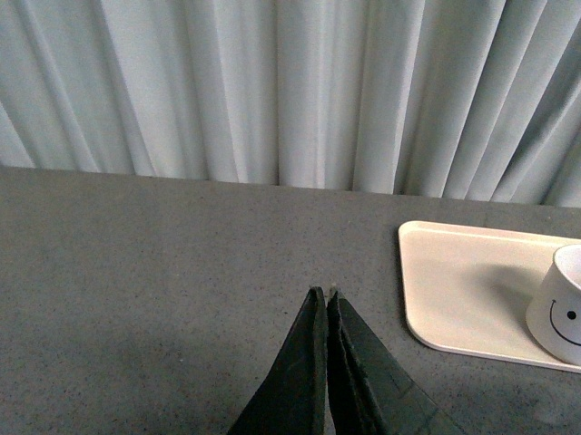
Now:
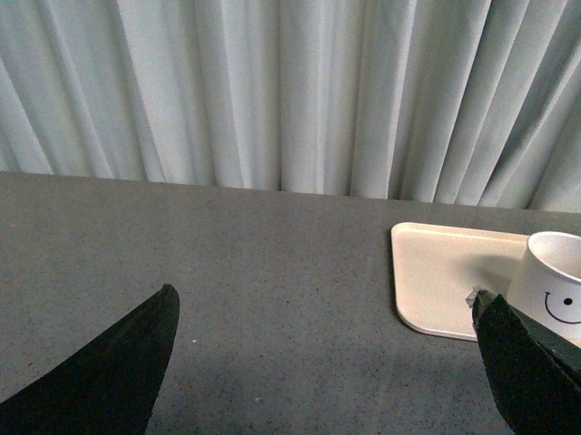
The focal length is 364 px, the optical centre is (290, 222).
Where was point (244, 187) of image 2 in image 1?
[239, 180]
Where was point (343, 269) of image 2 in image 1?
[347, 274]
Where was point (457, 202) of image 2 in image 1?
[469, 197]
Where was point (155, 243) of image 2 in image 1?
[142, 245]
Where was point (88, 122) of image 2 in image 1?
[69, 112]
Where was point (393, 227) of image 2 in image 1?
[400, 227]
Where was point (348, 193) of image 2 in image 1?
[350, 187]
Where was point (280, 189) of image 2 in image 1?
[277, 183]
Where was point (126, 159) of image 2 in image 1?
[112, 151]
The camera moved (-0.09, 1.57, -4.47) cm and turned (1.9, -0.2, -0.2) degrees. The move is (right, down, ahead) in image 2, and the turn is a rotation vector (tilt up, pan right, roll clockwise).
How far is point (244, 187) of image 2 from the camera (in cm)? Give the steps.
In image 1: (239, 180)
Lens distortion: small
Corrected for the turn = (239, 180) rotated by (-1.9, 0.2, 0.2) degrees = (241, 192)
Shift in y = 192 − 187 = 5 px, too small to triangulate
Depth ≈ 70.3 cm
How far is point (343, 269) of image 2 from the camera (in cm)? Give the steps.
In image 1: (347, 274)
Lens distortion: small
Corrected for the turn = (347, 274) rotated by (-1.9, 0.2, 0.2) degrees = (348, 287)
Shift in y = 287 − 269 = 18 px
Pixels from centre = 287 − 222 = 65 px
Depth = (focal length × move down − pixels from centre × move ahead) / shift = (364 × 1.57 − 65 × (-4.47)) / 18 = (571.48 − (-290.55)) / 18 = 862.03 / 18 = 47.9 cm
